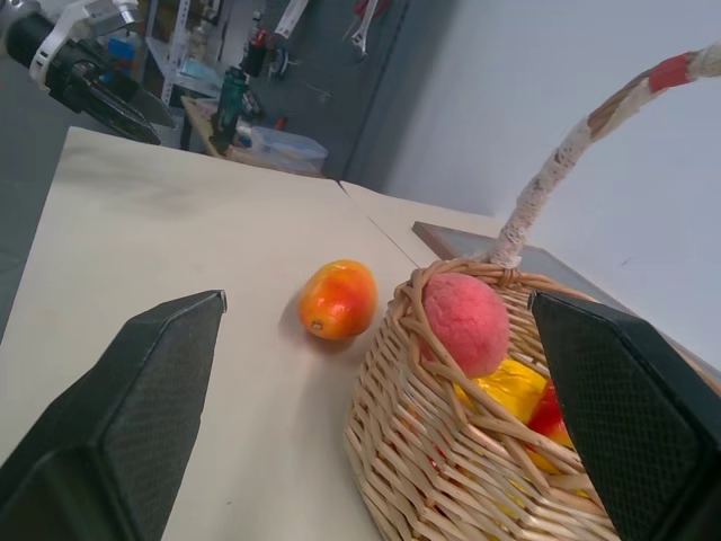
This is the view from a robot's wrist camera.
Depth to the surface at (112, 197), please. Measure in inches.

around 17.1 inches

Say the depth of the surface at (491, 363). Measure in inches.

around 9.7 inches

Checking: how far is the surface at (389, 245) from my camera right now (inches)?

around 23.5 inches

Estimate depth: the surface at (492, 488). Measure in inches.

around 6.7 inches

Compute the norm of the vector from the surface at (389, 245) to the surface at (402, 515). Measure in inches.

around 16.5 inches

